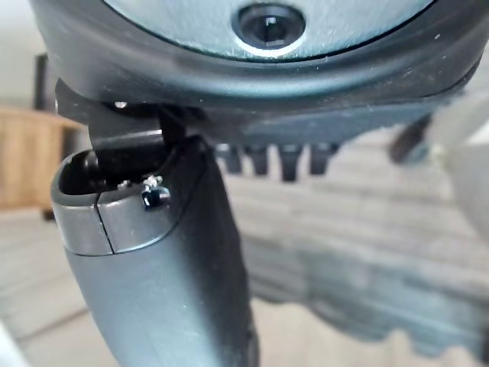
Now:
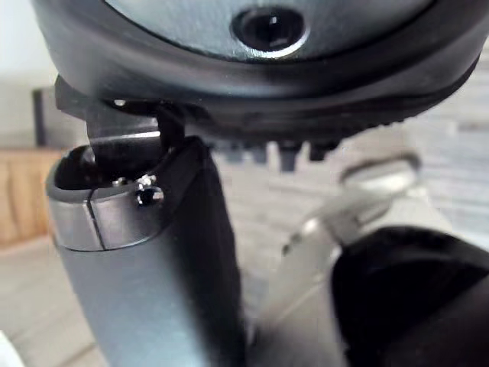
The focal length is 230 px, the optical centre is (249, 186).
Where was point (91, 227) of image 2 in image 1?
moved
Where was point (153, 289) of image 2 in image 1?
moved
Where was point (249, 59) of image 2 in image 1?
moved
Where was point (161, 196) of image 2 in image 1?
moved
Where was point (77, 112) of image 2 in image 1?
on the gripper
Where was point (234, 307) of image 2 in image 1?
on the gripper
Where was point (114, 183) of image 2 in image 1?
on the gripper
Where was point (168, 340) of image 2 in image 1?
moved
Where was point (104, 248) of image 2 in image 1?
moved
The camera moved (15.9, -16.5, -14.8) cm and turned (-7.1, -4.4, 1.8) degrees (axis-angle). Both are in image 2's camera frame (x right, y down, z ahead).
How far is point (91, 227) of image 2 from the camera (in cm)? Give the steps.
Match in image 1: it moved, so can't triangulate
Estimated depth ≈ 4.8 cm
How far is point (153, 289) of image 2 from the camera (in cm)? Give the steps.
Match in image 1: it moved, so can't triangulate
Estimated depth ≈ 5.3 cm
